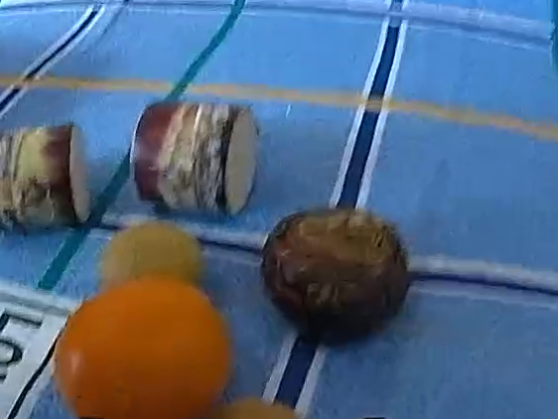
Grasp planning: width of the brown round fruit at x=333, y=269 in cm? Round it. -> 4 cm
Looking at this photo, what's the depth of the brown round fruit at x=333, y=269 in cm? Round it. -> 14 cm
